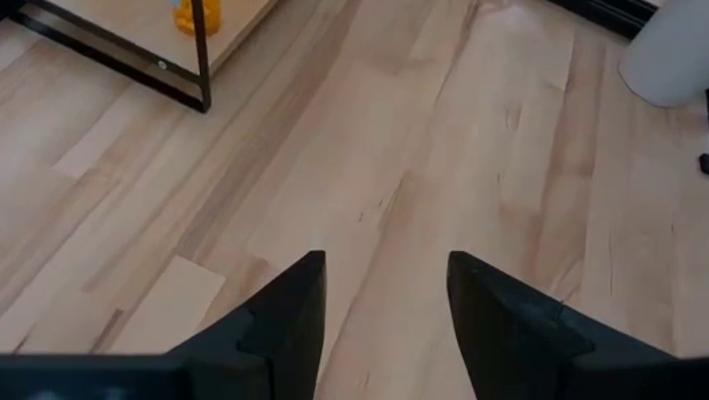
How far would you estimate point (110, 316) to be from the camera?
0.292 m

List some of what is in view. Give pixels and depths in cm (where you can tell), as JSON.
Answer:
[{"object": "white pot", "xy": [697, 27], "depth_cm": 46.7}, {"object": "bottle", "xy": [211, 10]}]

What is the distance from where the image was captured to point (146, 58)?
13.89 inches

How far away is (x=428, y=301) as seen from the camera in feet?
1.150

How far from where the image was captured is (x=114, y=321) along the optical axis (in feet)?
0.955

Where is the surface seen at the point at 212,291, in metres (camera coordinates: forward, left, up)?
(0.315, 0.103, -0.067)

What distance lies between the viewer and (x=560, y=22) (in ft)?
1.910

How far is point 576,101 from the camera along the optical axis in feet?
1.679

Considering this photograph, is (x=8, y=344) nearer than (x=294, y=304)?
No

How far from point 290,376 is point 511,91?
0.488 metres

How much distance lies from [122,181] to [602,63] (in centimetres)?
57.3

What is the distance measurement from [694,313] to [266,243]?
15.82 inches

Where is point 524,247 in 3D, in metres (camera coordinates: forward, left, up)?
(0.396, -0.155, -0.043)

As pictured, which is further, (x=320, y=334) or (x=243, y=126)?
(x=243, y=126)

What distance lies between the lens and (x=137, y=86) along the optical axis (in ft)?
1.251

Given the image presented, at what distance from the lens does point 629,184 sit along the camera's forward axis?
466mm

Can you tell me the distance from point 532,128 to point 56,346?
46.6 centimetres

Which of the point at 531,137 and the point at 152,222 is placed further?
the point at 531,137
